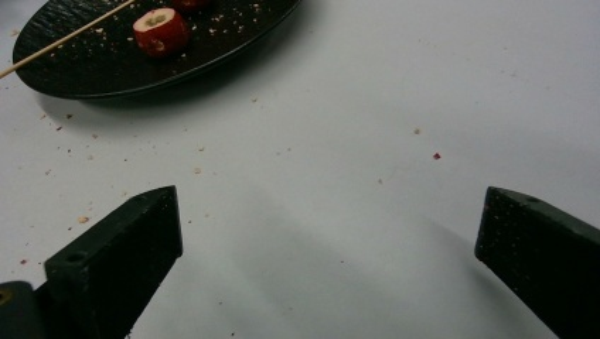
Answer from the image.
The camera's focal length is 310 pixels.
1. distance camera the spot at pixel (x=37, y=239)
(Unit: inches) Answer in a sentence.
Looking through the camera, the spot at pixel (x=37, y=239) is about 5.4 in away.
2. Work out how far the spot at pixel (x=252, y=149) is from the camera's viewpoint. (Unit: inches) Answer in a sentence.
Along the camera's viewing axis, the spot at pixel (x=252, y=149) is 5.8 in out.
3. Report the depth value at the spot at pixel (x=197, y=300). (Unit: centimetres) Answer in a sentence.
The spot at pixel (x=197, y=300) appears at a camera distance of 11.1 cm.
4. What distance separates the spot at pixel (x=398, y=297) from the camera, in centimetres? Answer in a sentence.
The range from the camera to the spot at pixel (x=398, y=297) is 10.0 cm.
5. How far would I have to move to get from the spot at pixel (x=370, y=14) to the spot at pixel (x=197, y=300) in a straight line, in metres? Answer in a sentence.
A straight line from the spot at pixel (x=370, y=14) to the spot at pixel (x=197, y=300) would be 0.188 m long.
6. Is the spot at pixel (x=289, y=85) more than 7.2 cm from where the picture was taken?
yes
